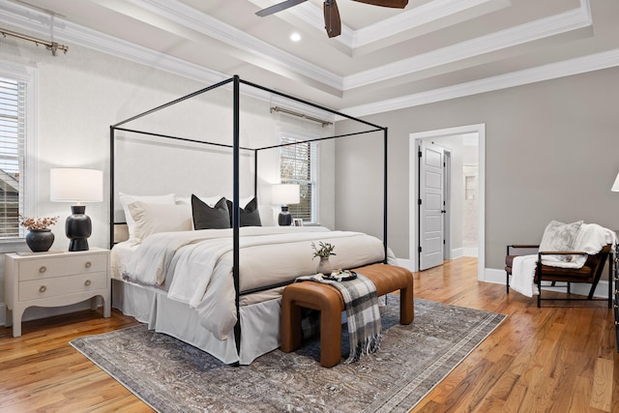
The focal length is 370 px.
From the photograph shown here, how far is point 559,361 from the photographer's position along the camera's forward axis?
241 centimetres

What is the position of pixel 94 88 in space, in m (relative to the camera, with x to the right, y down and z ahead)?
(-2.11, -1.16, 3.62)

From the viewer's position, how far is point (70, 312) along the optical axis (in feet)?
11.2

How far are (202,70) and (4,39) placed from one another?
1893 millimetres

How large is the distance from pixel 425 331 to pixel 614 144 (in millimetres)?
3085

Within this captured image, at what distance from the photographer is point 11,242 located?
3.11 meters

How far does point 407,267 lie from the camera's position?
18.5ft

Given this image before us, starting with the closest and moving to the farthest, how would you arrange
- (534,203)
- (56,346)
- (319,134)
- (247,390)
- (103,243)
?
(247,390)
(56,346)
(103,243)
(534,203)
(319,134)

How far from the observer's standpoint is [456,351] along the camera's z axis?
256cm

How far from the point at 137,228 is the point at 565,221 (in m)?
4.66

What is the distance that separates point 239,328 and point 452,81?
4205 mm

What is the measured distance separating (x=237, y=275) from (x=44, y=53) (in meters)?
2.81

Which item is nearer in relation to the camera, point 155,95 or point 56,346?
point 56,346

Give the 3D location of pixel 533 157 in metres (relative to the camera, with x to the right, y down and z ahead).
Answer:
(2.74, -0.60, 4.52)

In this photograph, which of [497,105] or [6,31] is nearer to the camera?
[6,31]

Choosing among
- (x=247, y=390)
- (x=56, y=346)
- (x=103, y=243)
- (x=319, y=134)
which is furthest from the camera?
(x=319, y=134)

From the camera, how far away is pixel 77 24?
3404 millimetres

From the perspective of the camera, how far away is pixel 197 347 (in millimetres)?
2549

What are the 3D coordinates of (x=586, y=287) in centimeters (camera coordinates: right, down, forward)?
(312, 91, 415)

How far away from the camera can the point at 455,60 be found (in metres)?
4.43

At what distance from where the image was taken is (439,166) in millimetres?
6301

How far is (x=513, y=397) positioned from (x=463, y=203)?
265 inches

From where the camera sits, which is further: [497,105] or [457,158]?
[457,158]
